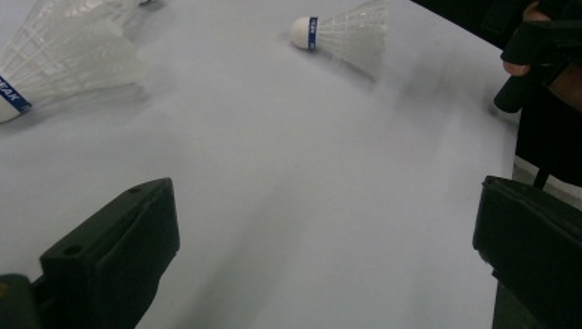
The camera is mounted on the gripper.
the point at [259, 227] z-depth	6.6 in.
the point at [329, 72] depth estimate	10.8 in.
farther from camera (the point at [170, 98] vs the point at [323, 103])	The point at [323, 103].
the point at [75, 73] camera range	6.9 in.
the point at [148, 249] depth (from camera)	3.0 in.
